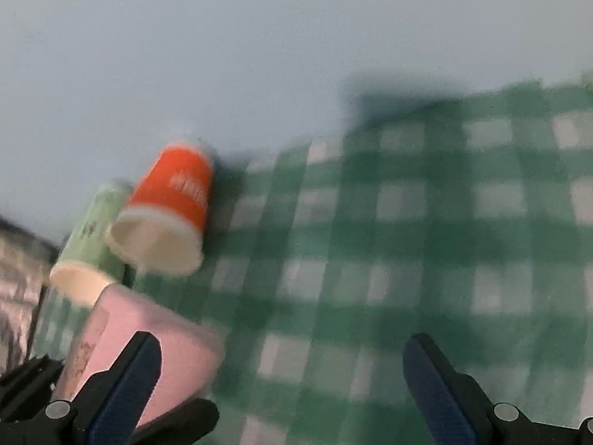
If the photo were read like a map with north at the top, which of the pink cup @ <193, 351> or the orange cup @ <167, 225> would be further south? the pink cup
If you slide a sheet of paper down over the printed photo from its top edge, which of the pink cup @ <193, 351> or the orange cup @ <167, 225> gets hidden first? the orange cup
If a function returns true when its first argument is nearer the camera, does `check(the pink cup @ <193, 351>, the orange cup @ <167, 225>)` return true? yes
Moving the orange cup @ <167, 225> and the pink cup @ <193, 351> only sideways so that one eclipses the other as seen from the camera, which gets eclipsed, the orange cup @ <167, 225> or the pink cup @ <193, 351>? the orange cup
